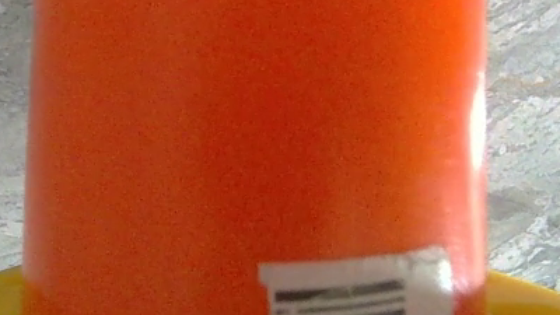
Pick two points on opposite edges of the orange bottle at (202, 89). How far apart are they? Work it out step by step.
True span ≈ 5.2 cm
Opposite edges: (32, 89), (482, 89)
Span in the image = 482 - 32 = 450 px
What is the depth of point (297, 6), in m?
0.053
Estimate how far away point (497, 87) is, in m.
0.143
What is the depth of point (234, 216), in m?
0.051
